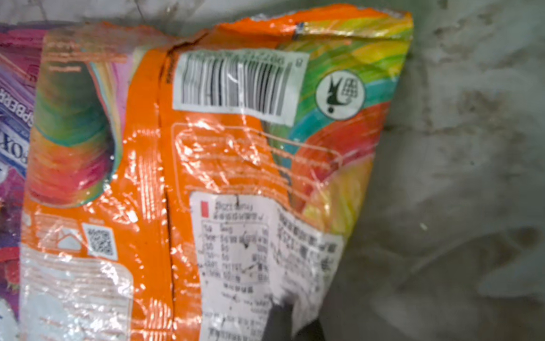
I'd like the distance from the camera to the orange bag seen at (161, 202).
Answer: approximately 10.2 cm
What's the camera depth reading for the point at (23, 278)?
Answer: approximately 12.8 cm
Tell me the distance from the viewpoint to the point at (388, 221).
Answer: approximately 9.3 cm
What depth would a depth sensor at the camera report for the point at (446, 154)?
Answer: approximately 8.3 cm
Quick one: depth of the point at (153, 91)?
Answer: approximately 9.4 cm
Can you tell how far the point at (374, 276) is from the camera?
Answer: approximately 9.7 cm
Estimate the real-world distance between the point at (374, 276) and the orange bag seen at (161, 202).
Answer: approximately 6.8 cm
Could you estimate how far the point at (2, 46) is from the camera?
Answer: approximately 14.9 cm
